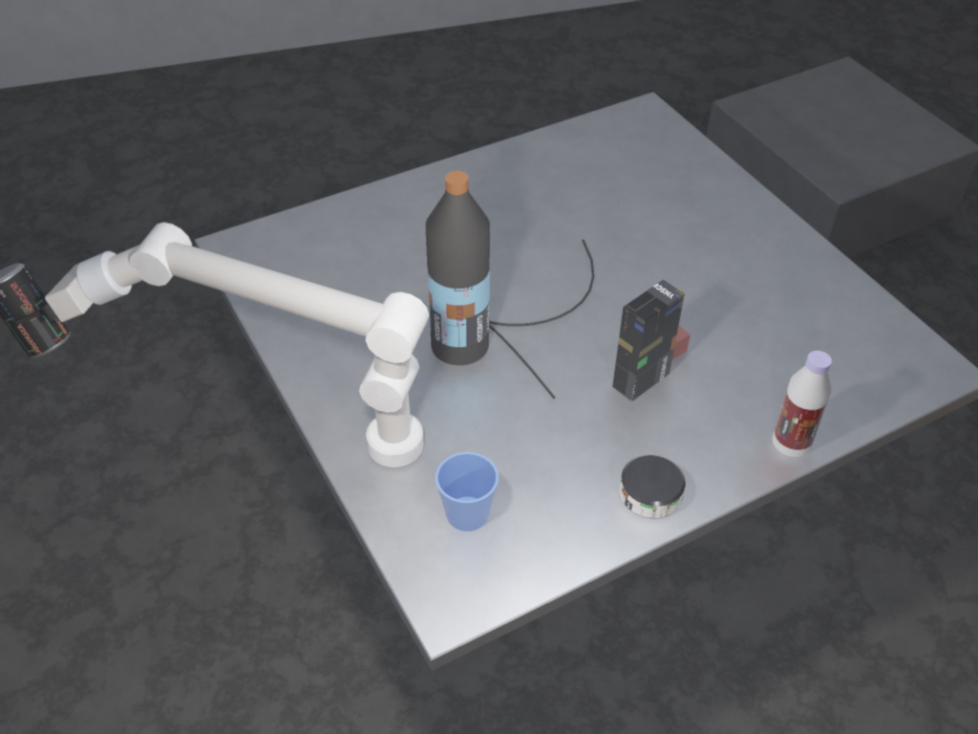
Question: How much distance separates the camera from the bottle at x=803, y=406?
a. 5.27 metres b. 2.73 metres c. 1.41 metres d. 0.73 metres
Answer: c

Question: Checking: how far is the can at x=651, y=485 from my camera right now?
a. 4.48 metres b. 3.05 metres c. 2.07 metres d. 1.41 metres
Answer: d

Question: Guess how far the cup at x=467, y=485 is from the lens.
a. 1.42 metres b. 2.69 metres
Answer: a

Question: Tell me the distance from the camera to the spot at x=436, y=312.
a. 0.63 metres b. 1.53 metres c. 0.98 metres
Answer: b

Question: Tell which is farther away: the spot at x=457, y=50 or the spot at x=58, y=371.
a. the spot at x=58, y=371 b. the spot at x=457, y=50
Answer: b

